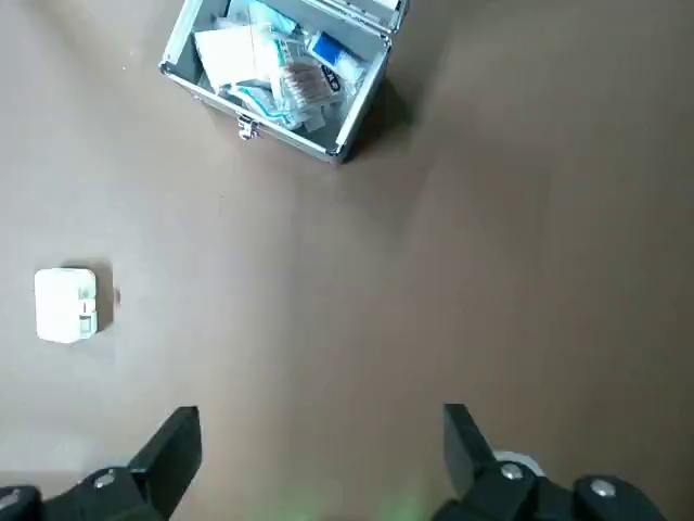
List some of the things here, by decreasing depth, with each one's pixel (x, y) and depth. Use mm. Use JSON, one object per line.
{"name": "white plastic box", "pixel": [66, 313], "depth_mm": 646}
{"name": "clear plastic bag", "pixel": [298, 81], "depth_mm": 571}
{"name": "clear plastic bag", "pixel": [257, 99], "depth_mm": 540}

